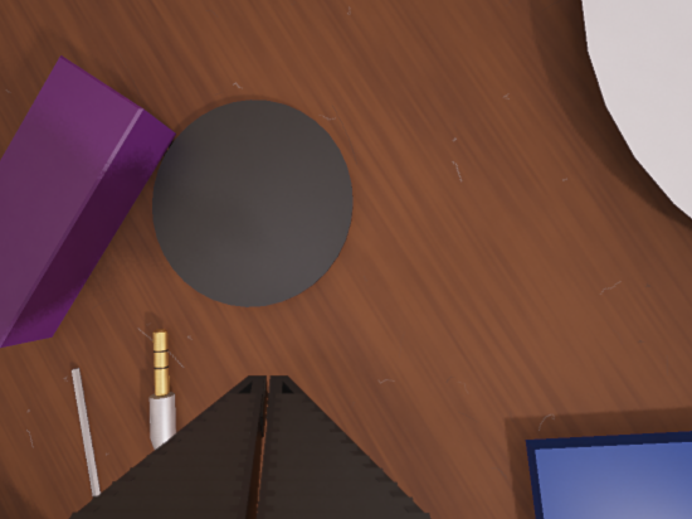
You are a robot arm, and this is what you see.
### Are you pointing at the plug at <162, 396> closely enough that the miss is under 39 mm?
no

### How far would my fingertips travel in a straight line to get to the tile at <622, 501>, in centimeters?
About 14.4 cm from the tile at <622, 501>.

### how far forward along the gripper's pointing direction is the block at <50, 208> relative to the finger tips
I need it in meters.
That'd be 0.066 m.

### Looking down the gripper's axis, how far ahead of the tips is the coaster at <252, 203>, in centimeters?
8.0 cm or so.

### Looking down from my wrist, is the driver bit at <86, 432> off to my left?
yes

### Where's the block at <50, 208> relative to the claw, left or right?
I'm going with left.

